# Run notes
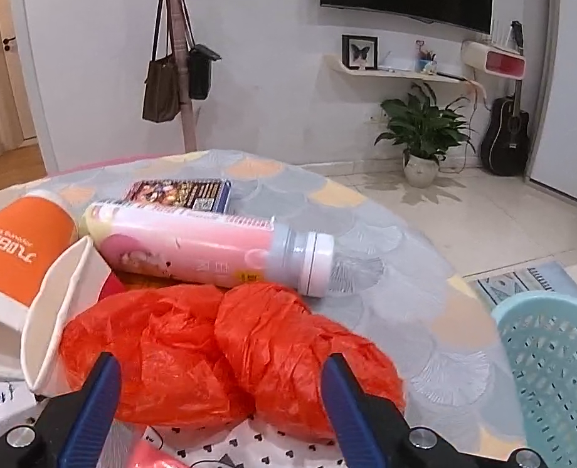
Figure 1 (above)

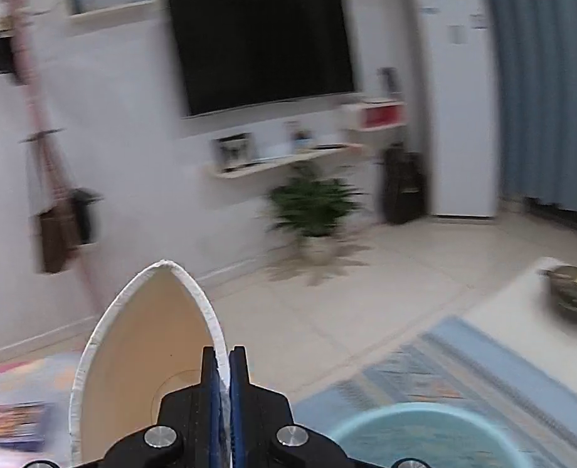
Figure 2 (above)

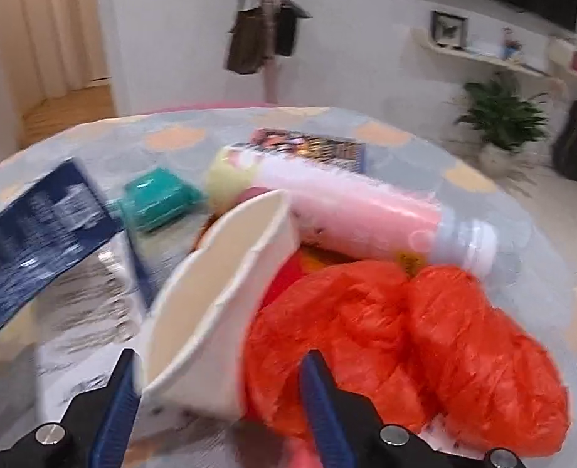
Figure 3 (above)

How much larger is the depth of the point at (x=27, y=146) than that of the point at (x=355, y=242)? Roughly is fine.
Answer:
1.7m
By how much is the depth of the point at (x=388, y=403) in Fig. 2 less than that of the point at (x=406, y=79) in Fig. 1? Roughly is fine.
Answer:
1.2m
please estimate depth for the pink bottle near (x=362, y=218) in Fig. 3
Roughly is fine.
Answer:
0.2m
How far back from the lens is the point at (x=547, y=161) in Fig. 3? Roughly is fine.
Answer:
2.0m
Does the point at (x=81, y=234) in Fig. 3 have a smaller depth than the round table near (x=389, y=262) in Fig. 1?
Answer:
yep
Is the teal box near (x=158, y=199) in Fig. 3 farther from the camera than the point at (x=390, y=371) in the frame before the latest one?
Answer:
nope
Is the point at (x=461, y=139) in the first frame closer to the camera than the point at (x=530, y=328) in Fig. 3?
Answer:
nope
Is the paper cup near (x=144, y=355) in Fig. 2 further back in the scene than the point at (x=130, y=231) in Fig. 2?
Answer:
nope
